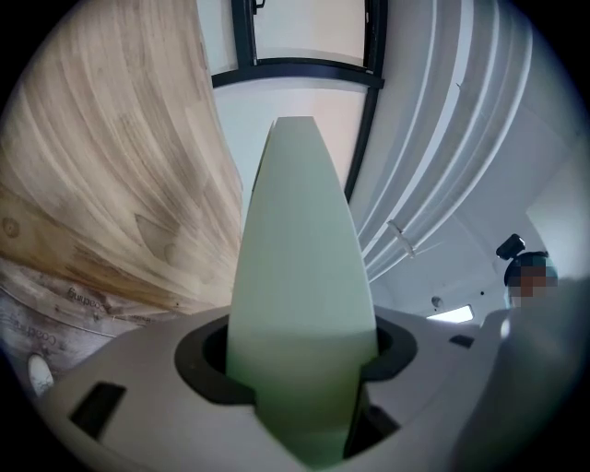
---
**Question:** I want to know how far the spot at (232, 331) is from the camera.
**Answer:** About 6.3 centimetres

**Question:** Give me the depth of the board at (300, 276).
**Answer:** About 8.0 centimetres

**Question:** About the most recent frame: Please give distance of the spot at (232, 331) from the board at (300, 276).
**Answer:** About 4.9 centimetres

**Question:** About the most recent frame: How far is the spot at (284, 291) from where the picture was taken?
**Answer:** About 7.5 centimetres

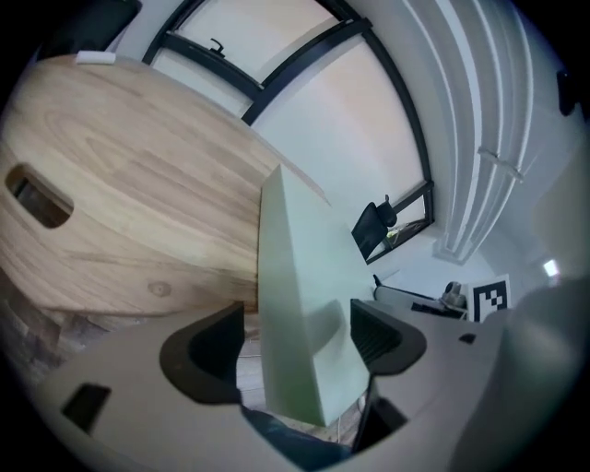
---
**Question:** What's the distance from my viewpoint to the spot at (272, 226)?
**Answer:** About 15.0 centimetres

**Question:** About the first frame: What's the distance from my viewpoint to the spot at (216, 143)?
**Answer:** About 40.4 centimetres

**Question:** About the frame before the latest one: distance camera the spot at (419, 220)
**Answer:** About 91.6 centimetres

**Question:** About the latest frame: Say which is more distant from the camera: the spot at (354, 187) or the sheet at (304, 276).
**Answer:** The spot at (354, 187)

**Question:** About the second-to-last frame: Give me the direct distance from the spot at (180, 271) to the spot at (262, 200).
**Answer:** About 18.8 centimetres

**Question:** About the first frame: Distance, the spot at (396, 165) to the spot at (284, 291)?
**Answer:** About 128.5 centimetres

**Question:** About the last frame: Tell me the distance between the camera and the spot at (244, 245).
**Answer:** About 14.7 centimetres

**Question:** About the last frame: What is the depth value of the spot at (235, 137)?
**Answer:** About 32.0 centimetres

